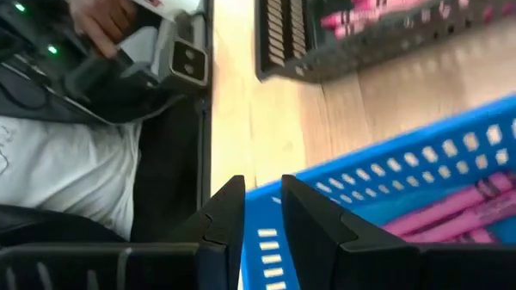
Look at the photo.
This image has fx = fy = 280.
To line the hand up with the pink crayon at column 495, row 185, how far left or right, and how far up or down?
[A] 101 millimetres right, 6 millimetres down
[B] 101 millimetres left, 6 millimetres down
[A] 101 millimetres right, 6 millimetres down
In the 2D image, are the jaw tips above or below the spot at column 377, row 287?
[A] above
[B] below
[A] above
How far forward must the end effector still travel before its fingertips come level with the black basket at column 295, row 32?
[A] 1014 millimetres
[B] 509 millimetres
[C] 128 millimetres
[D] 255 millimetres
[C] 128 millimetres
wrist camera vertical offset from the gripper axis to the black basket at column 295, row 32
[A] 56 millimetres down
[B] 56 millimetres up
[B] 56 millimetres up
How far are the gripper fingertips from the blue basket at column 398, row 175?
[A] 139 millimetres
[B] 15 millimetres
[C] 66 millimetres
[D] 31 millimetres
[C] 66 millimetres
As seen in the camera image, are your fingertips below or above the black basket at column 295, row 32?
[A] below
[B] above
[A] below
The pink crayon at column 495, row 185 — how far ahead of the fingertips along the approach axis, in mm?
9 millimetres
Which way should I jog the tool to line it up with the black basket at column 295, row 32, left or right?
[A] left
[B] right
[B] right
